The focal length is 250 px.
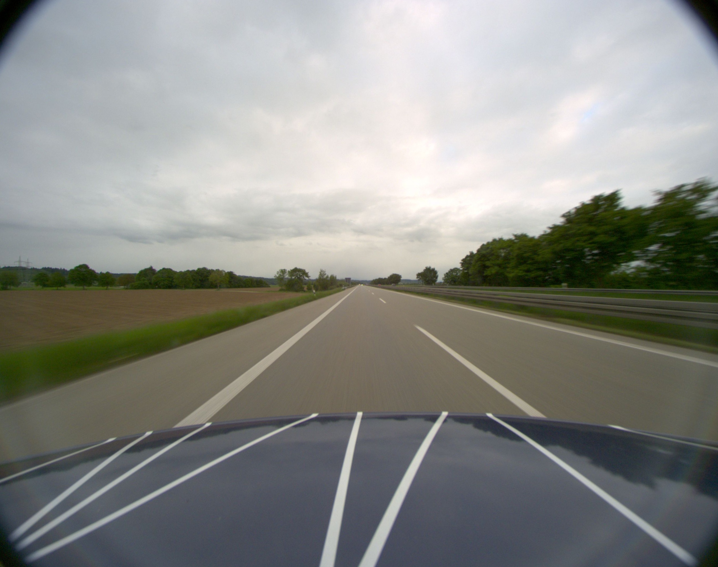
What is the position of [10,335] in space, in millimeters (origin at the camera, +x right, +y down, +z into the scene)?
(-26677, 3779, 19200)

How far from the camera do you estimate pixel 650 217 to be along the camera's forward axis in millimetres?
23240

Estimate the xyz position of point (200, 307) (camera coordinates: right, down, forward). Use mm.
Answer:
(-26206, 3398, 41400)

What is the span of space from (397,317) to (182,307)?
139 feet

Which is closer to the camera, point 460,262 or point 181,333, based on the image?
point 181,333

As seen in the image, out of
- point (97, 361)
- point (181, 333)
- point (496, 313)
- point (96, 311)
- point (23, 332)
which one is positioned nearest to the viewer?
point (97, 361)

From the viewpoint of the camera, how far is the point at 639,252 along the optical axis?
2602 centimetres

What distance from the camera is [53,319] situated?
27.5m

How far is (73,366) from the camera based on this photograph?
4744 mm

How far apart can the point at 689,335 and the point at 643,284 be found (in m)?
79.8

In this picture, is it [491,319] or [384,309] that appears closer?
[491,319]

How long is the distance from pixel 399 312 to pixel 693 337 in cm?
967

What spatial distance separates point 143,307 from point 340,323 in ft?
150

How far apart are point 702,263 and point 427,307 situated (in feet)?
91.4

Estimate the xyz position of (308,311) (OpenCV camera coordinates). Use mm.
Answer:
(-3380, 1615, 16360)

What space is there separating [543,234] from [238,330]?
155ft

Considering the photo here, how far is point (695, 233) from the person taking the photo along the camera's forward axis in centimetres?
2028

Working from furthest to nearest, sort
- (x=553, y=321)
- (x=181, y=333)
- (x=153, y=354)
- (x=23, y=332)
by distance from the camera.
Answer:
1. (x=23, y=332)
2. (x=553, y=321)
3. (x=181, y=333)
4. (x=153, y=354)

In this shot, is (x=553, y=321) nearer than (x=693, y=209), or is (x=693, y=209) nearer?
(x=553, y=321)

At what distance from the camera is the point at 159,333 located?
7125mm

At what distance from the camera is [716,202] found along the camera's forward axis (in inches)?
871

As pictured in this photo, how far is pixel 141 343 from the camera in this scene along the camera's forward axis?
6172 mm

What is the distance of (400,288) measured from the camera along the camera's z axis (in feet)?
161
